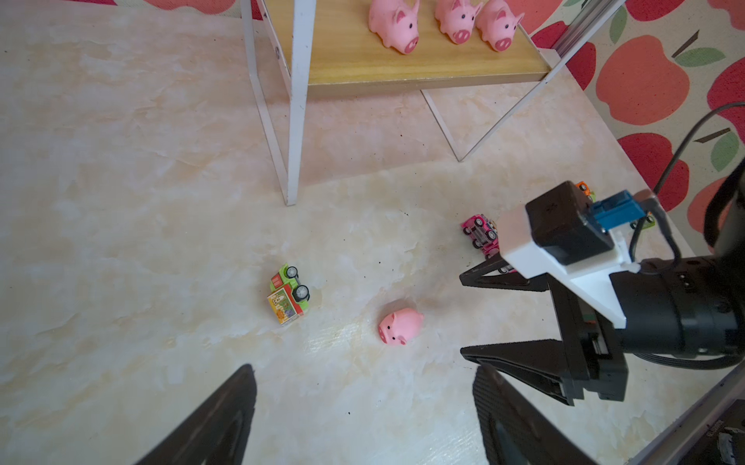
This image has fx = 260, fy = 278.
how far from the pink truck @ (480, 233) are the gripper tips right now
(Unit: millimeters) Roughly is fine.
310 mm away.
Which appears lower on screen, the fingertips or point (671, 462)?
In the picture, point (671, 462) appears lower than the fingertips.
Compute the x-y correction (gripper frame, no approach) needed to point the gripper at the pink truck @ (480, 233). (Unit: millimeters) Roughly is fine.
Move the gripper 156 mm to the right and 81 mm down.
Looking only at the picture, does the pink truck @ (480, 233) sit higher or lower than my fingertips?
The pink truck @ (480, 233) is higher in the picture.
